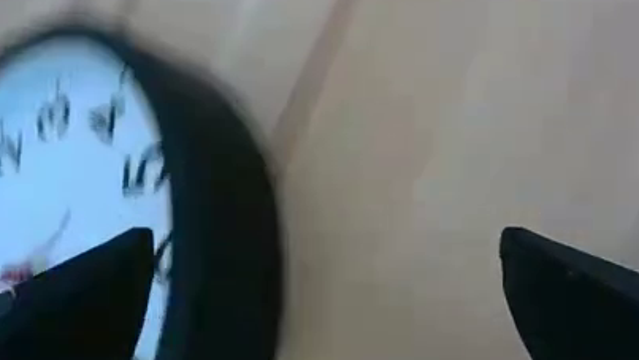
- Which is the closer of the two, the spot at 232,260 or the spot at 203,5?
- the spot at 232,260
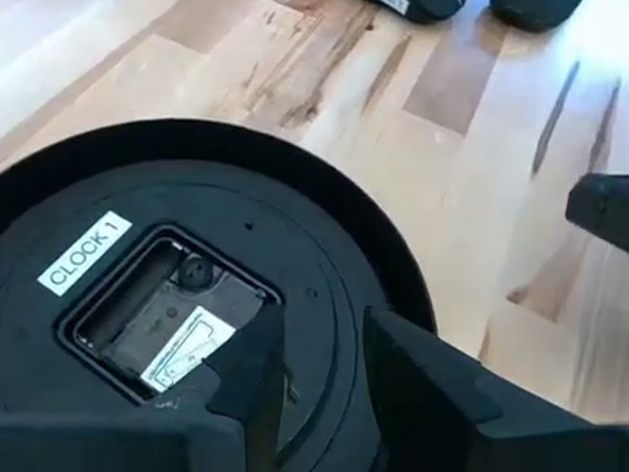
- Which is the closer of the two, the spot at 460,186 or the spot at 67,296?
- the spot at 67,296
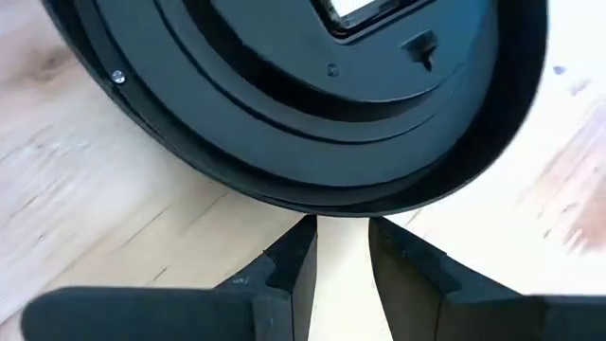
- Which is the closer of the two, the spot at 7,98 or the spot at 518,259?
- the spot at 7,98
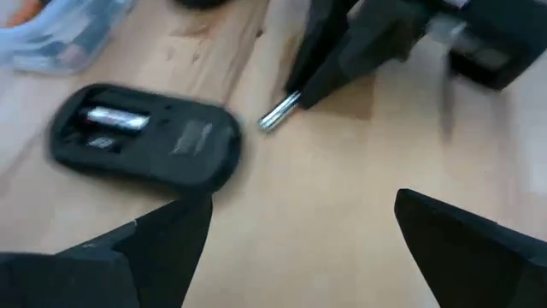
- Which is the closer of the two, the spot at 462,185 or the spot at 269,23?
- the spot at 462,185
